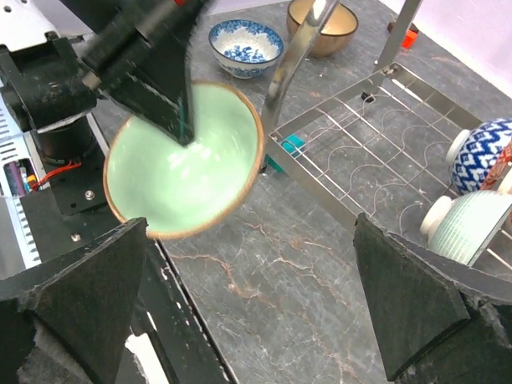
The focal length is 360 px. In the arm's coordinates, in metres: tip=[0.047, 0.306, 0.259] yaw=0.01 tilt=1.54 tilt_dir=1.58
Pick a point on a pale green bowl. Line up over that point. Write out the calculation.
Pale green bowl: pixel (178, 185)
Where the gripper would land: (219, 359)
Gap right in the picture ≈ -0.044 m
Gap up in the picture ≈ 0.093 m
Picture right, in the arm's axes = (cos(yaw), sin(yaw)) = (cos(0.01), sin(0.01)) = (1.000, 0.010)
Picture up, in the arm's axes = (-sin(yaw), cos(yaw)) = (-0.010, 1.000)
Move = gap right × picture right + gap up × picture up = -0.044 × (1.000, 0.010) + 0.093 × (-0.010, 1.000) = (-0.045, 0.093) m
Target = tip + move = (0.047, 0.306) + (-0.045, 0.093) = (0.002, 0.399) m
Length of the move = √((-0.045)² + 0.093²) = 0.103 m
Lined up already (within 0.02 m)? 0.103 ≥ 0.02, so no
